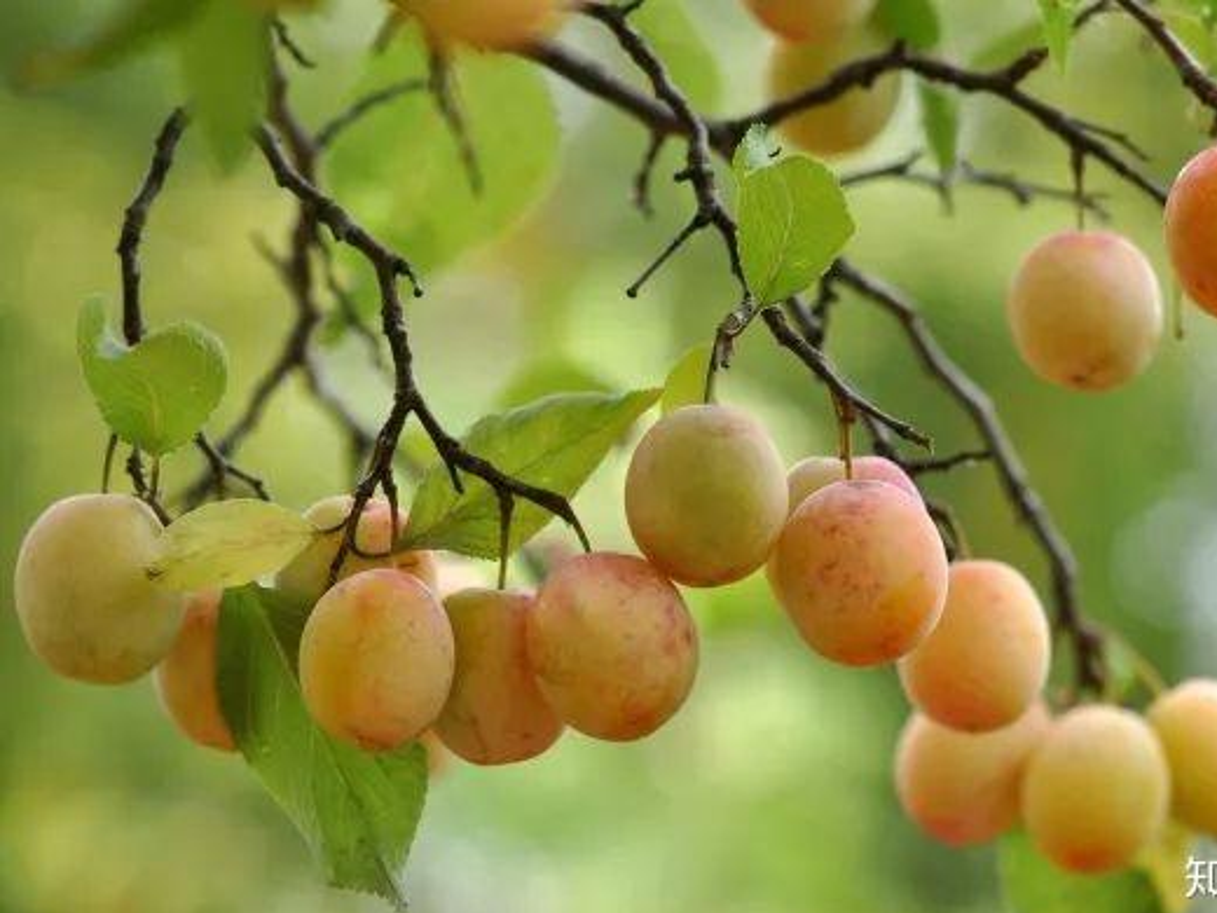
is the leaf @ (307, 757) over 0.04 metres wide no
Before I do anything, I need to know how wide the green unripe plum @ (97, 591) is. ~0.030 metres
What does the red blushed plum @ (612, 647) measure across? ~0.033 metres
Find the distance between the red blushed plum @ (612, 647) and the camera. ~0.524 metres
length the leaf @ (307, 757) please ~0.066 metres
